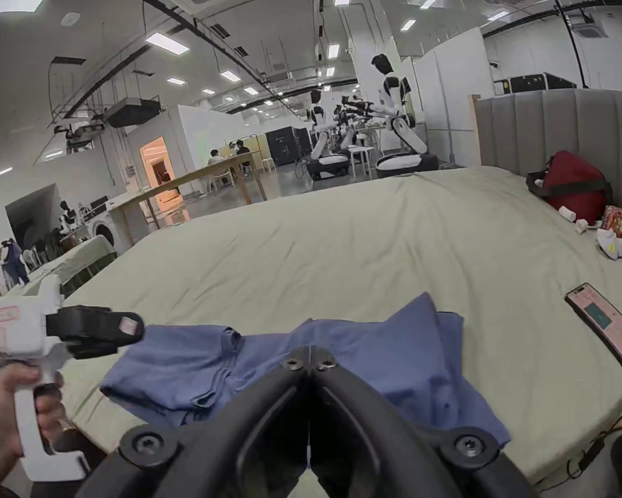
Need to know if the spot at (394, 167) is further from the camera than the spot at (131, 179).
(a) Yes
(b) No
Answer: b
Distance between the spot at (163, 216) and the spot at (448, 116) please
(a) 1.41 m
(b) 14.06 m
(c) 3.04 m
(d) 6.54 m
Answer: d
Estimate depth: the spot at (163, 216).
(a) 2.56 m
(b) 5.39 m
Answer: b
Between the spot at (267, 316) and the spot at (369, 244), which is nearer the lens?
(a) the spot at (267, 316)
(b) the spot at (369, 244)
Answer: a
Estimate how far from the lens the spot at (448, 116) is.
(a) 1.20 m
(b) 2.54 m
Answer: b
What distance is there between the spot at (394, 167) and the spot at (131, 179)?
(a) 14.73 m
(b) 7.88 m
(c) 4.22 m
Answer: b
